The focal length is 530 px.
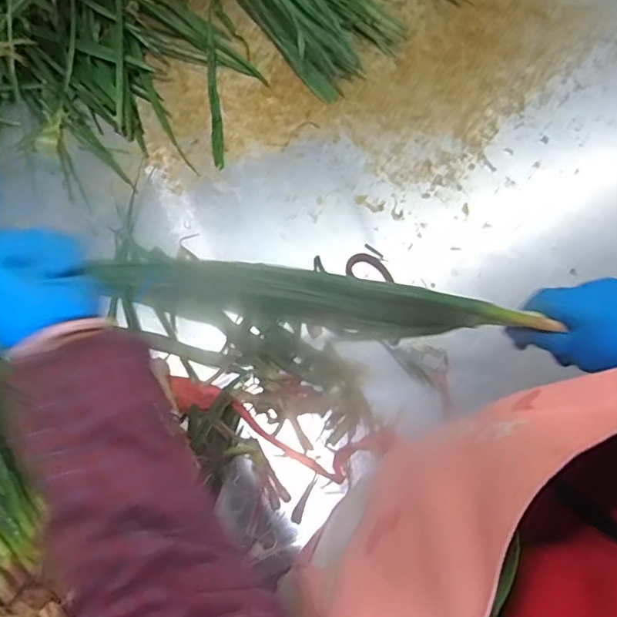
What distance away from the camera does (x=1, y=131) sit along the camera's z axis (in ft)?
2.430

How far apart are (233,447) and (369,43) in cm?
59.9

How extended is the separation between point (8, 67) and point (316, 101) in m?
0.436

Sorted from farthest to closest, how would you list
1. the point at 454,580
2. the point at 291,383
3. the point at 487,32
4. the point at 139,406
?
1. the point at 487,32
2. the point at 291,383
3. the point at 139,406
4. the point at 454,580

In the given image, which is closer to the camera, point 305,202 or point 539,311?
point 539,311

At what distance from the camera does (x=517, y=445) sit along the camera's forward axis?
234 millimetres

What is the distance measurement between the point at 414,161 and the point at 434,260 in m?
0.146

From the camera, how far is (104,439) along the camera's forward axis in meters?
0.319

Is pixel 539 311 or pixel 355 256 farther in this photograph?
pixel 355 256

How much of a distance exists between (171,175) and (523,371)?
52.0 centimetres

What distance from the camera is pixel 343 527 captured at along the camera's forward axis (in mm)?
460

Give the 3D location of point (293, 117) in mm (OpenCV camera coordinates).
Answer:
(-22, -271, 752)

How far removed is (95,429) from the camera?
32.0 centimetres

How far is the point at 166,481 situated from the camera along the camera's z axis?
1.063 ft

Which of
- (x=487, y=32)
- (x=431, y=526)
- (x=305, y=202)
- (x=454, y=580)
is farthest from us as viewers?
(x=487, y=32)

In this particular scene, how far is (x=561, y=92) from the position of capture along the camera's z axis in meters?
0.743

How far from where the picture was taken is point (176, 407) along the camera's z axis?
0.621m

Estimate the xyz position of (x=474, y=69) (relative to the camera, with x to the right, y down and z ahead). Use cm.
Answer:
(23.8, -34.3, 76.1)

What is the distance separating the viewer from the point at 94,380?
330 mm

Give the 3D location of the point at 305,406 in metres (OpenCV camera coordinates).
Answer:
(-0.004, 0.114, 0.617)

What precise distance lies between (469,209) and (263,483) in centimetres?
42.9

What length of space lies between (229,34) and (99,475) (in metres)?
0.698

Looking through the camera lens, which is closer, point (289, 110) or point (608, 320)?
point (608, 320)
